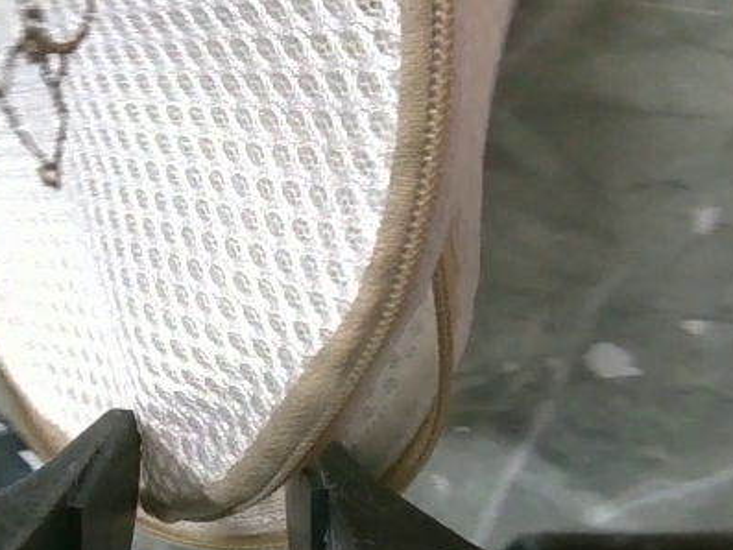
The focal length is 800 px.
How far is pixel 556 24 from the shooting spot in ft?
0.470

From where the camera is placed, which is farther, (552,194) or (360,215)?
(552,194)

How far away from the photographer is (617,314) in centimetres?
14.8

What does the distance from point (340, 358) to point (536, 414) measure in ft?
0.212

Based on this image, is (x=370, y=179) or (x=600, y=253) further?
(x=600, y=253)

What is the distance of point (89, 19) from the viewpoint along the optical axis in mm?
130

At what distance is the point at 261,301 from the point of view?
0.116 meters

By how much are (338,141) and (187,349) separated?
45mm

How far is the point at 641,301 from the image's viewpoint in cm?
14.6

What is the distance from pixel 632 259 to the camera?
145 millimetres

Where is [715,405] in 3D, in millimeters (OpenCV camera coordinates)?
(58, 22, 143)

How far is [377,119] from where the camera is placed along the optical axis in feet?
0.326

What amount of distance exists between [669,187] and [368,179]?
62 millimetres

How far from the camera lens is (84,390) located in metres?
0.151

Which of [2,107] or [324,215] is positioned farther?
[2,107]

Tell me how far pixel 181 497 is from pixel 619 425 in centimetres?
8.0

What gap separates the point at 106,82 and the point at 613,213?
88mm

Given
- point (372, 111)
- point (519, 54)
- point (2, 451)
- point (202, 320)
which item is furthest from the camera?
point (2, 451)

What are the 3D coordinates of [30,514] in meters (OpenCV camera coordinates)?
(-0.039, 0.028, 0.088)

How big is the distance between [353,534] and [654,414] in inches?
3.16

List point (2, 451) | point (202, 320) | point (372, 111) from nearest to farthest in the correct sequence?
point (372, 111)
point (202, 320)
point (2, 451)

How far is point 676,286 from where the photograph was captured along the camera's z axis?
0.142 m

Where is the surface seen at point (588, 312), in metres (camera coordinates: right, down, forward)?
(0.039, 0.007, 0.151)
